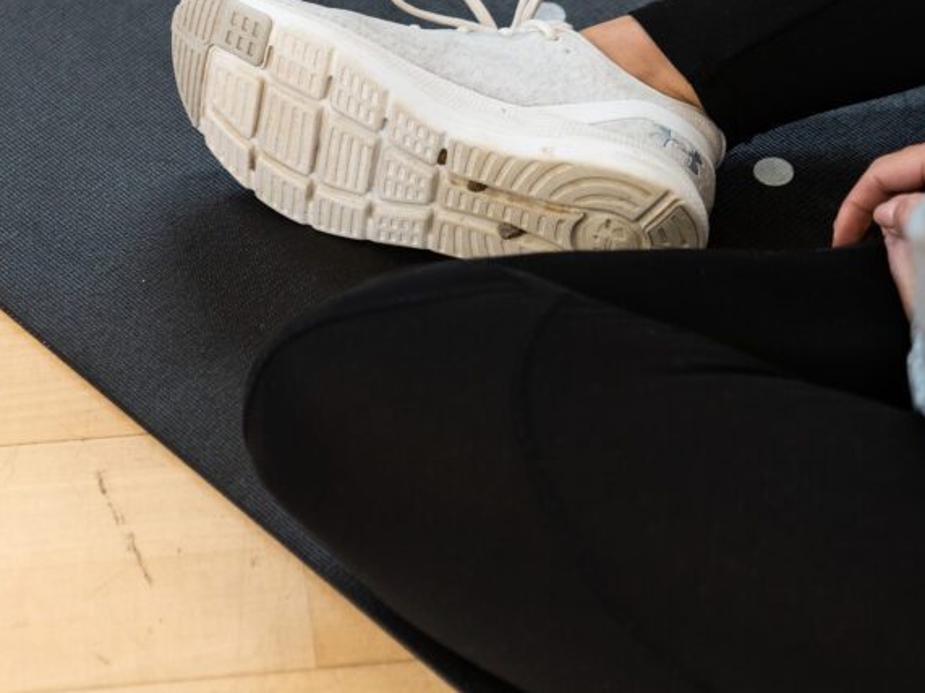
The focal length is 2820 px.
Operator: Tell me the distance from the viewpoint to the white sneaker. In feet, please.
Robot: Approximately 4.2 feet
